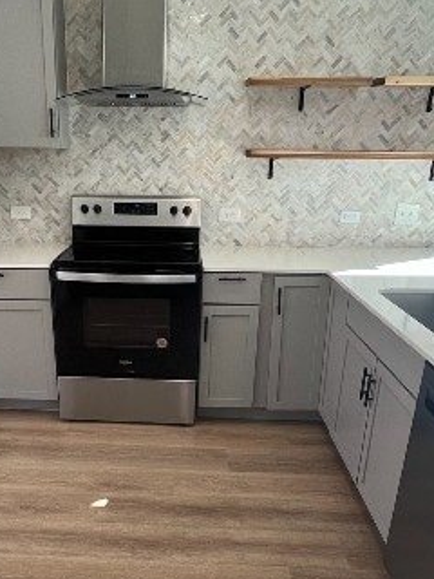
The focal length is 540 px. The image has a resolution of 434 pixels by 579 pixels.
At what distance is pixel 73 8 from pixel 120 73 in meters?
0.57

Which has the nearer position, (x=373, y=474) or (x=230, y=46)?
(x=373, y=474)

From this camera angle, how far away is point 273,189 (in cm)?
341

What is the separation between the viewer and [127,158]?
3291 millimetres

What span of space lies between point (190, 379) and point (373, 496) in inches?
44.7

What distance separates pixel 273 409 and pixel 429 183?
5.21 feet

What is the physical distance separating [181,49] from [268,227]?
1.09 meters

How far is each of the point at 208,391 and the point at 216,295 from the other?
0.55 metres

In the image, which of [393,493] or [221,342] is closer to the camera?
[393,493]

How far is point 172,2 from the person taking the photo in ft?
10.5

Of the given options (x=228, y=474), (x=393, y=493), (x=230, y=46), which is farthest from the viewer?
(x=230, y=46)

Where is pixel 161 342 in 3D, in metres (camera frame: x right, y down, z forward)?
(-0.31, 0.30, 2.86)

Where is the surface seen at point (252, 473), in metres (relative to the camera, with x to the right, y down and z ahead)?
(0.16, 0.91, 2.57)

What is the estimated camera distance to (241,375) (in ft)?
9.86

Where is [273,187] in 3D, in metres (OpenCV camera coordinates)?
(0.31, -0.56, 3.40)

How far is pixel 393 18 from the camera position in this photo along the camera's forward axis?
3.29m

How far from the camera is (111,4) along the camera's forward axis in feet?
9.58

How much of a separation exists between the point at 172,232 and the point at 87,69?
3.31 feet

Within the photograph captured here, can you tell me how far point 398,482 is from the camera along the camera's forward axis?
1.91 meters

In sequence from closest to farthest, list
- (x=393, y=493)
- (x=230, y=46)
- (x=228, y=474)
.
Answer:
(x=393, y=493), (x=228, y=474), (x=230, y=46)

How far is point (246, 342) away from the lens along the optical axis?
9.73 ft

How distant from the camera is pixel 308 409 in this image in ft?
10.1

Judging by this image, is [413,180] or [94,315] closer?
[94,315]
